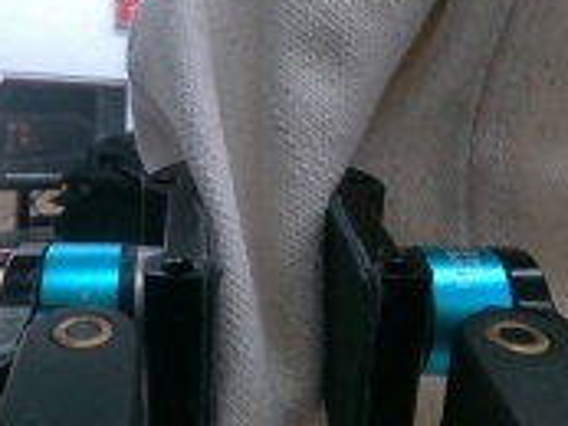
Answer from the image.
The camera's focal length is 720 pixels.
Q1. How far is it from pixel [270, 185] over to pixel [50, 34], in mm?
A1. 3356

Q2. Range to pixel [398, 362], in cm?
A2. 8.5

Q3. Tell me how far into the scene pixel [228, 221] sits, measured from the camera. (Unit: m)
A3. 0.105

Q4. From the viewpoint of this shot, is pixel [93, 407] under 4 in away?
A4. yes

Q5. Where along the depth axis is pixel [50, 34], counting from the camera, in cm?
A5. 317.8

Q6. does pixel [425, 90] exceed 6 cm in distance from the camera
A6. yes

